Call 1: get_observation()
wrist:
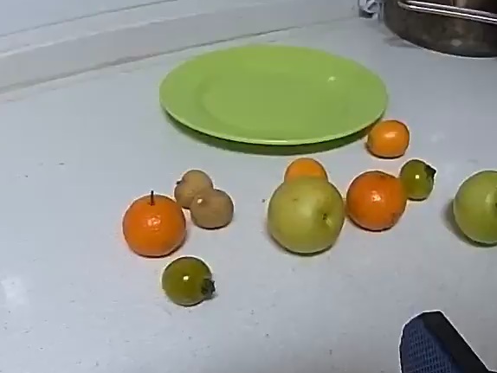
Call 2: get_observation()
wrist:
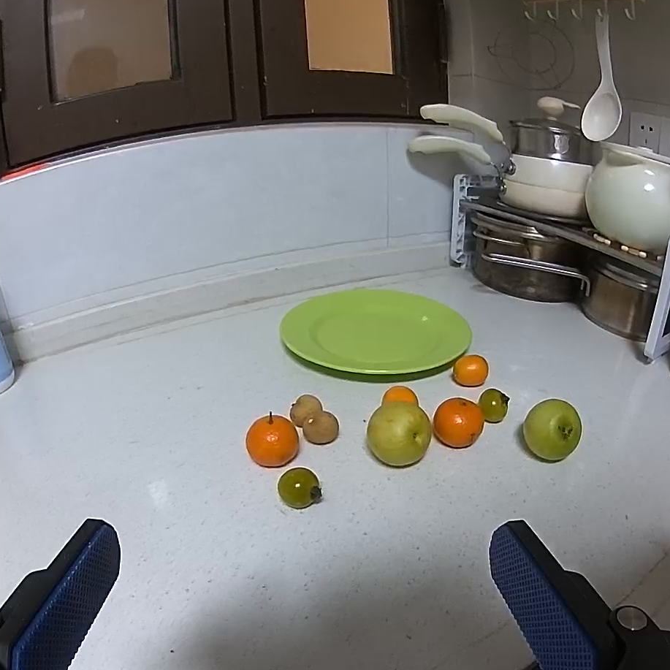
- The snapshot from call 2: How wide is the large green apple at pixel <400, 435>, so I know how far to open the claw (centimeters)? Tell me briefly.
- 5.0 centimetres, roughly.
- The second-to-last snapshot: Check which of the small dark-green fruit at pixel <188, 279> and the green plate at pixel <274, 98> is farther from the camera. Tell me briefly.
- Farther: the green plate
